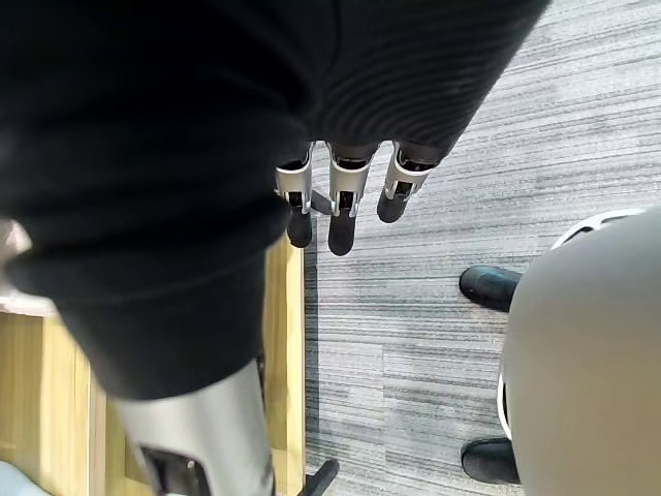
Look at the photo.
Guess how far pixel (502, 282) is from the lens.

approx. 19.4 in

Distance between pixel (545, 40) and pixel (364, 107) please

approx. 26.1 in

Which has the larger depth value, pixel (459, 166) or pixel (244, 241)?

pixel (459, 166)

